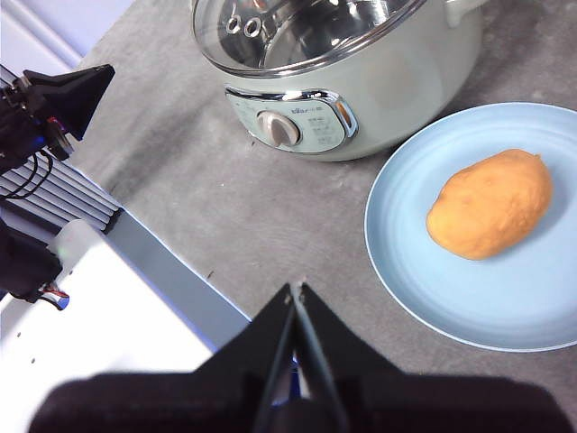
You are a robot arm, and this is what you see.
To find the potato at (491, 203) in a copy of this photo flipped top-to-bottom, should you look on the left or right?
right
Where should a highlight box go to cover the potato at (491, 203), right or left?
right
Which of the potato at (491, 203) or the lid at (255, 38) could a straight wire from the camera reach using the shorter length?
the potato
Comparing closeness to the camera, which of these claims is accurate: the lid at (255, 38) is nearer or the potato at (491, 203) is nearer?
the potato is nearer
